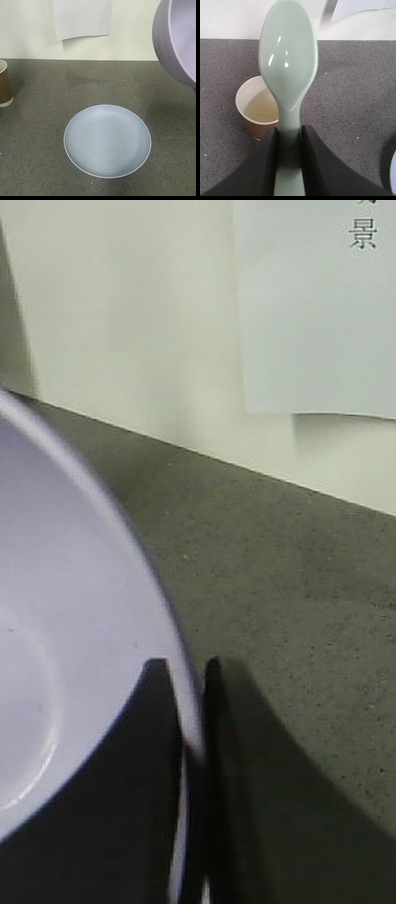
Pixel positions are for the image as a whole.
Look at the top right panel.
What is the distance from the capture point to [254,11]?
1.511ft

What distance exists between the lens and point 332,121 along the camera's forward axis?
454 millimetres

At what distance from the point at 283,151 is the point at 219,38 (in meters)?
0.493

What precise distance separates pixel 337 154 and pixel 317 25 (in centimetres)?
32.3

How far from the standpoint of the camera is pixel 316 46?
0.130 meters

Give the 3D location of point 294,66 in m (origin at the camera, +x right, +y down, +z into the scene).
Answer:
(-0.002, -0.020, 0.125)

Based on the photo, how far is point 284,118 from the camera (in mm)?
117

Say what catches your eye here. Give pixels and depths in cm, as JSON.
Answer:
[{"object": "spoon", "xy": [288, 53], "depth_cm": 12.5}]

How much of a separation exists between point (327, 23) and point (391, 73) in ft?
0.705

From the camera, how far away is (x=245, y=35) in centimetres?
52.5

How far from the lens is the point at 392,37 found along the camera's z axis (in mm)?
603

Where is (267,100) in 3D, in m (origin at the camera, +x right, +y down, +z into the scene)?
(-0.057, 0.005, 0.381)

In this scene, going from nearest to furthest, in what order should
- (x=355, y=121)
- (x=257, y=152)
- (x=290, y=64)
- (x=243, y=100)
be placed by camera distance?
(x=257, y=152), (x=290, y=64), (x=243, y=100), (x=355, y=121)

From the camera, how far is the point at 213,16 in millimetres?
458

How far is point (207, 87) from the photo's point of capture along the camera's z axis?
449 millimetres

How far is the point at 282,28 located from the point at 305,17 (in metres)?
0.017

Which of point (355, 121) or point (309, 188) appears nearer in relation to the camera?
point (309, 188)

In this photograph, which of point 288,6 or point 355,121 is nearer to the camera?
point 288,6
